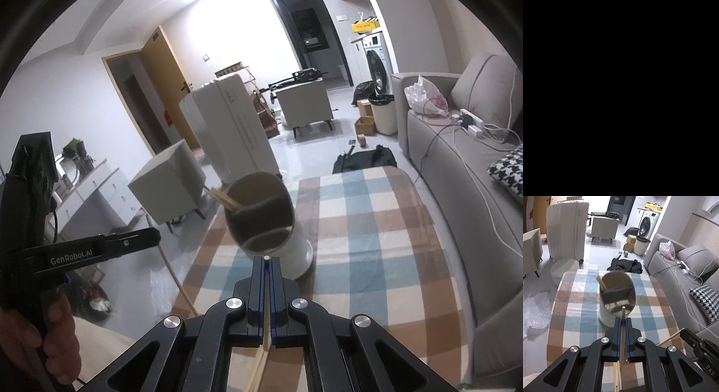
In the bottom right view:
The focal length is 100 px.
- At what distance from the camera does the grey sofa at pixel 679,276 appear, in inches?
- 30.0 inches.
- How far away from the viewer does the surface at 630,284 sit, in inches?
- 12.3 inches.
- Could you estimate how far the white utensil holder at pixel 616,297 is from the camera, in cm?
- 31.8 centimetres.
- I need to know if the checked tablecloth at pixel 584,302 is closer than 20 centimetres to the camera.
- No.
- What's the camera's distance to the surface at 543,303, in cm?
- 64.7 centimetres.
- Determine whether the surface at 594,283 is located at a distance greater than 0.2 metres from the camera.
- Yes.
